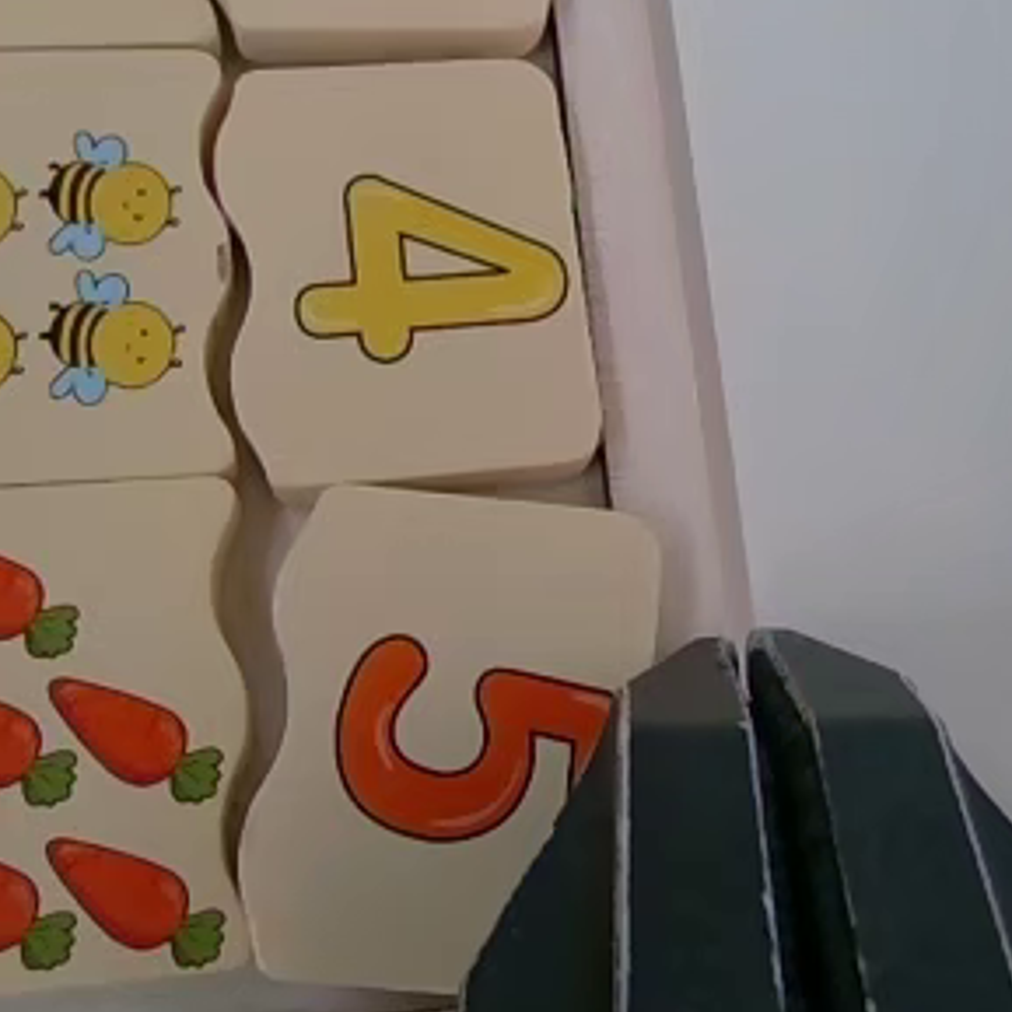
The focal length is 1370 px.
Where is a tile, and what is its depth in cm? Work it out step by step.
Pixel: (36, 712)
Endpoints: (32, 490), (41, 988)
Size in pixels = √((41 - 32)² + (988 - 490)²) = 498 px
Real size ≈ 3.5 cm
Depth = focal length · real size / size in pixels = 1370 · 3.5 / 498 = 9.6 cm
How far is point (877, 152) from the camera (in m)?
0.115
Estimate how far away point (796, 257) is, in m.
0.112
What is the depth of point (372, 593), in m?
0.100
